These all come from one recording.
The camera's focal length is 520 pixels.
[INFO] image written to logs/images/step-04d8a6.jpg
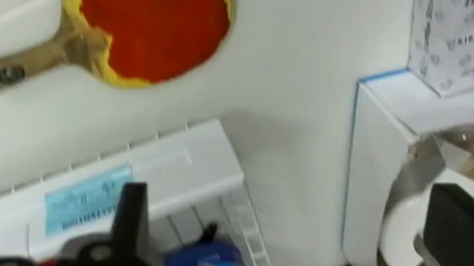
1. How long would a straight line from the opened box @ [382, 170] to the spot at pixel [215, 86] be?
roughly 21.1 centimetres
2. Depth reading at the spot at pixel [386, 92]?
roughly 59.6 centimetres
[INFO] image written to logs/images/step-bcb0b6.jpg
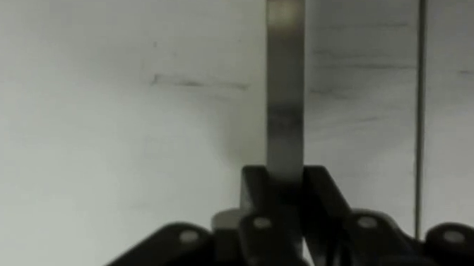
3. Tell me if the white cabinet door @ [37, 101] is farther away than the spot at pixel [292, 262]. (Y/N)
Y
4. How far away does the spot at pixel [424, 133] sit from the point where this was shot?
roughly 21.1 centimetres
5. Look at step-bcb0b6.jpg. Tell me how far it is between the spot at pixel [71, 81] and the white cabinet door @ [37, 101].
roughly 1.7 centimetres
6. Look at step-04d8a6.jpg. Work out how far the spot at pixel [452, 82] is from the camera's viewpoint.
roughly 56.5 centimetres
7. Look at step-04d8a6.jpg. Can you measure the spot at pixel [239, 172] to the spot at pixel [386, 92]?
roughly 21.2 centimetres
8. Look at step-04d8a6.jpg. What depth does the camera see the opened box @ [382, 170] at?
roughly 59.9 centimetres
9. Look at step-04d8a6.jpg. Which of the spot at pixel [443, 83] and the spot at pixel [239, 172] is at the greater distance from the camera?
the spot at pixel [443, 83]
